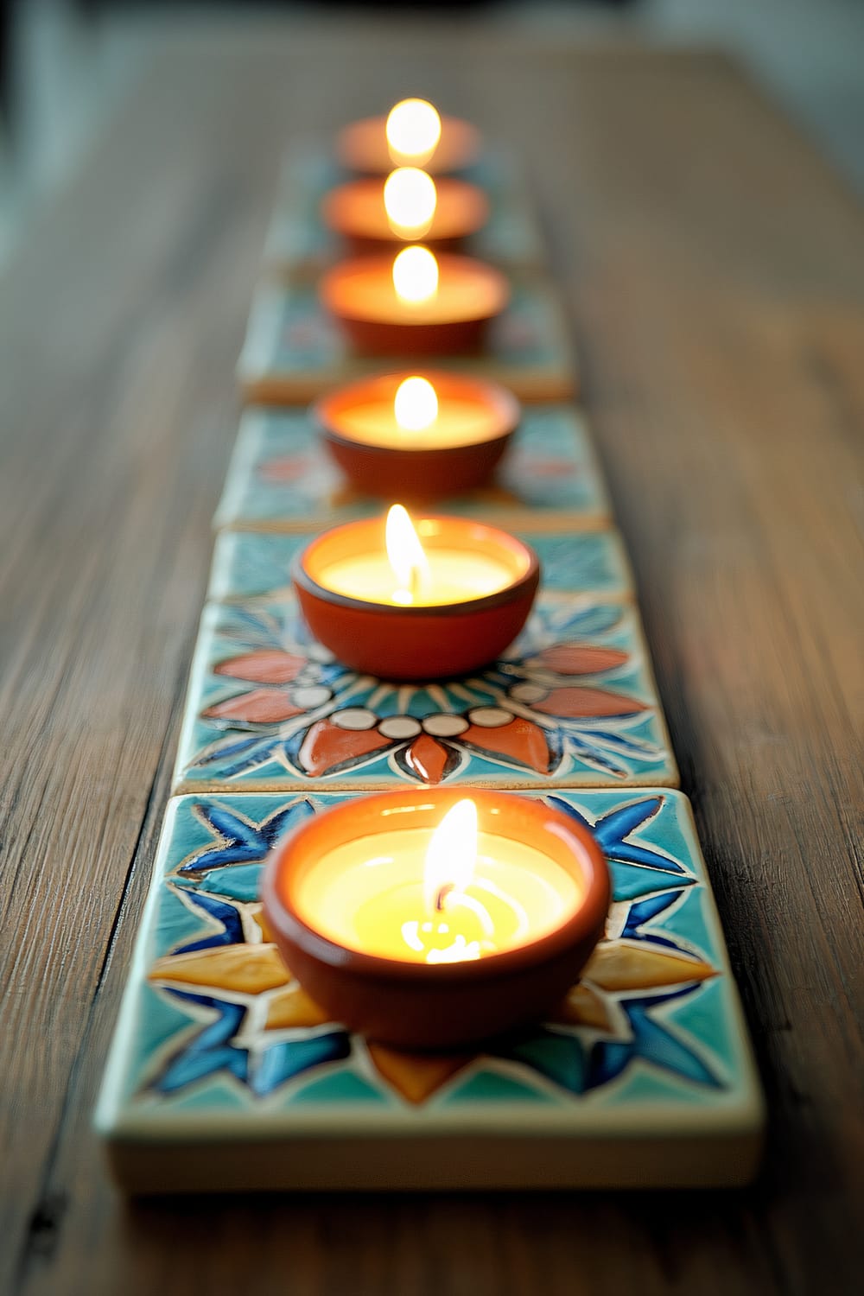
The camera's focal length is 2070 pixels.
> Hey, how wide's the terracotta candle holder at 438,911? (in mm)
60
> Tell me the distance between the camera and the terracotta candle holder at 438,911. (in mm)
365
> I'm curious how long the ceramic tile at 403,1109 is. (in mm)
106
